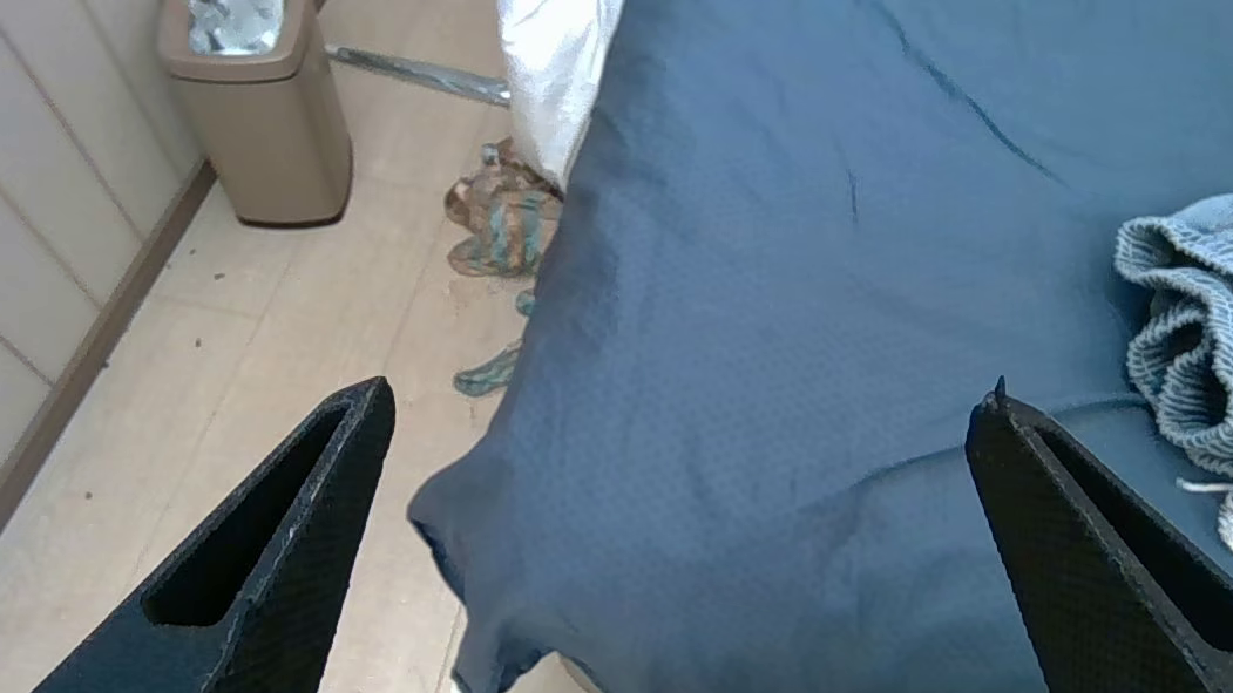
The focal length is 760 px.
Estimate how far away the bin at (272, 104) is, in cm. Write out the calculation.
Real size ≈ 19.9 cm
Edges: (193, 125), (335, 89)
Size in the image = sqrt((335 - 193)^2 + (125 - 89)^2) = 146 px
Distance = focal length * real size / size in the image = 760 * 19.9 / 146 = 103.6 cm
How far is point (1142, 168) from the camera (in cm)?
53.9
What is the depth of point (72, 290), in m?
1.03
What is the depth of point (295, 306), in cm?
115.8
